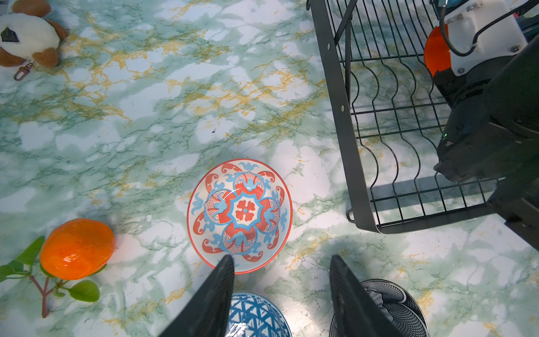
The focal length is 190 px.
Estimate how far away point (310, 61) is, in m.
0.34
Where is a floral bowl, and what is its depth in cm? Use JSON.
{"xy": [240, 202], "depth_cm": 27.3}
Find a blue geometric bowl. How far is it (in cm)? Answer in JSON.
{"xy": [255, 317], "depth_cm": 19.6}
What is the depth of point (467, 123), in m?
0.17
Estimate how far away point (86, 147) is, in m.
0.28
